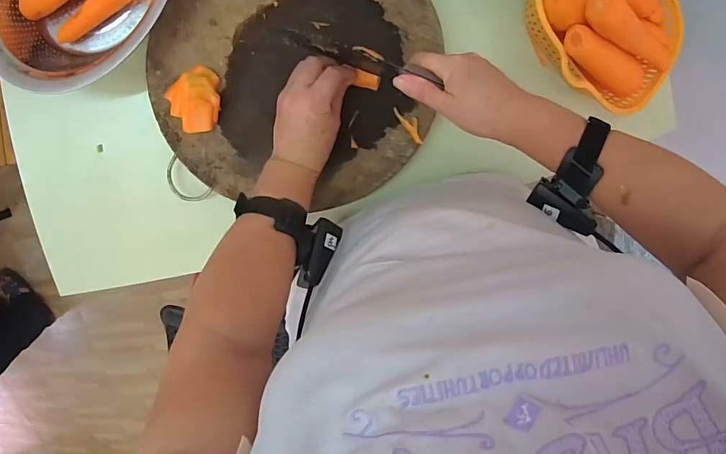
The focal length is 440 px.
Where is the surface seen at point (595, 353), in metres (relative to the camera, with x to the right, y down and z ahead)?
(0.108, 0.063, 0.181)

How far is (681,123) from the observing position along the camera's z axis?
6.436 feet

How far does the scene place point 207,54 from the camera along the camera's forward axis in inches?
17.41

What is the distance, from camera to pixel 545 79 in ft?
1.744

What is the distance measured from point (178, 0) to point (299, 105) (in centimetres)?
19.8

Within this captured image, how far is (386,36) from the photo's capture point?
1.504 feet

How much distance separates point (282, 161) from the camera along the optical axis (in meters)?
0.432

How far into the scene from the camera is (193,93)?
42.1 centimetres

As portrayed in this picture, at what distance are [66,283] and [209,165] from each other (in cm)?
30.1

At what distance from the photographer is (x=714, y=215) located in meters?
0.253

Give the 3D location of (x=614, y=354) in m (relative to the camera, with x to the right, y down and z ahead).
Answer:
(0.118, 0.065, 0.178)

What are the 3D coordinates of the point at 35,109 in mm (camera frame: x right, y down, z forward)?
(-439, -137, 456)

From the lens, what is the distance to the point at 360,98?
479 mm

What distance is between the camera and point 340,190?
19.66 inches

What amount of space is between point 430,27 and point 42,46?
0.493 m
